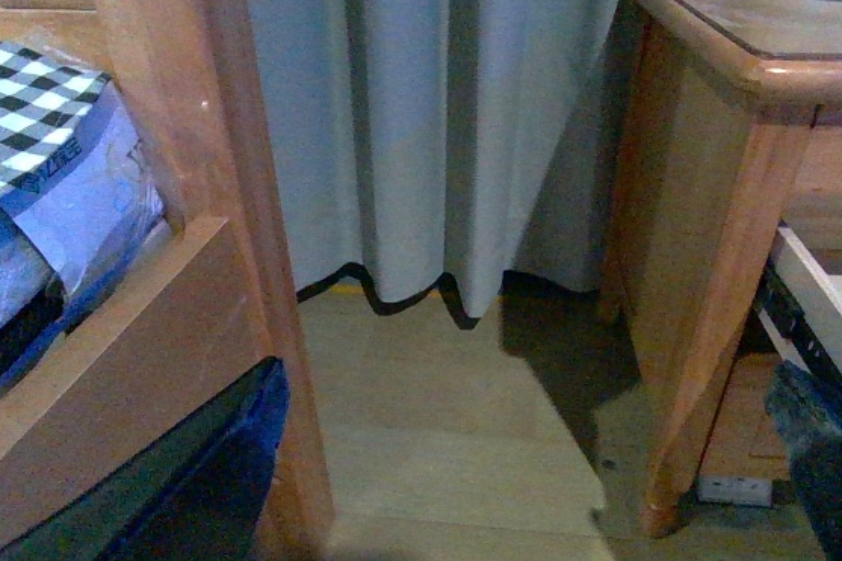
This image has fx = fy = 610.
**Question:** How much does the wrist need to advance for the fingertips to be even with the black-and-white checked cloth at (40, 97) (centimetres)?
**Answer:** 22.7

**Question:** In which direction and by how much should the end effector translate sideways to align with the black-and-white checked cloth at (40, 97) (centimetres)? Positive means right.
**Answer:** -22.8

